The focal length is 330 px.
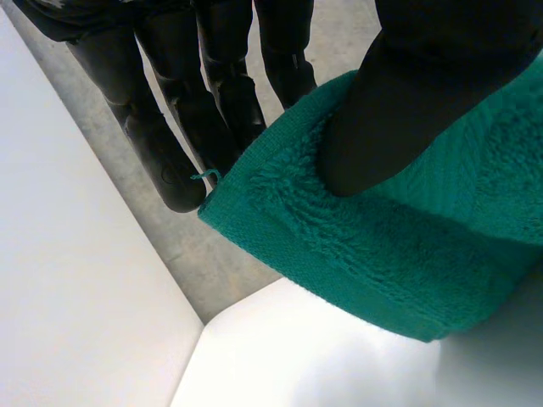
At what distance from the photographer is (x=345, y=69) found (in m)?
0.591

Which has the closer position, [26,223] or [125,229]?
[26,223]

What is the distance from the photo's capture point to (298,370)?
0.344 m

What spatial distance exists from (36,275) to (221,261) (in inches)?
12.77

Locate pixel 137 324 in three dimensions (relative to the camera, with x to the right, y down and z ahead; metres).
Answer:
(-0.189, 0.166, 0.467)

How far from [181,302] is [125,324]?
17.0cm

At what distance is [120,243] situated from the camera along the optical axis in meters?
0.535

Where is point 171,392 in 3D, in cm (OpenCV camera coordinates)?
(-13.5, 25.1, 44.5)

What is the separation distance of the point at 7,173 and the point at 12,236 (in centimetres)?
8.9

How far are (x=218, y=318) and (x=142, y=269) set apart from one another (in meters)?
0.172

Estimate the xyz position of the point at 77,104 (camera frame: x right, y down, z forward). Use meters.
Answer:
(-0.357, -0.187, 0.606)

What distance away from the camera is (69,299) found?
381mm

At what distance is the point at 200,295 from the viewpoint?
650mm

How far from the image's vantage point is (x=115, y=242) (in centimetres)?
52.4

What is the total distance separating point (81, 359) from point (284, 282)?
1.109ft

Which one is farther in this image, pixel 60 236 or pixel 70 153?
pixel 70 153

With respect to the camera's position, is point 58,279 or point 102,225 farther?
point 102,225

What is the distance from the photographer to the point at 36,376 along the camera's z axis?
0.302 meters

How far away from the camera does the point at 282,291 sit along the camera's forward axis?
22.60 inches

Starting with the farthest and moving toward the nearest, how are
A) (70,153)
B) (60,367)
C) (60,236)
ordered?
(70,153) > (60,236) > (60,367)

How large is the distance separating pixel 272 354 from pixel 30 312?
26.3 cm

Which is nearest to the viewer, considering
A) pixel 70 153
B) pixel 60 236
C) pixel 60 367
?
pixel 60 367

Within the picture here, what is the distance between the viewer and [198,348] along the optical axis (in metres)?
0.542
